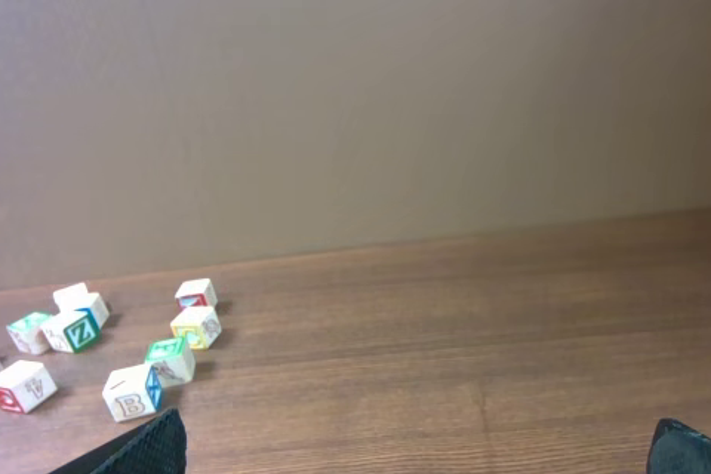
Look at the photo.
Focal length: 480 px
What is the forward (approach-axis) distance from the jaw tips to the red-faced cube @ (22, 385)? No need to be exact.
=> roughly 241 mm
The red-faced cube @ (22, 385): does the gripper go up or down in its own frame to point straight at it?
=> down
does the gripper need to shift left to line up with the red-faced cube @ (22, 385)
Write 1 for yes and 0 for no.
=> 1
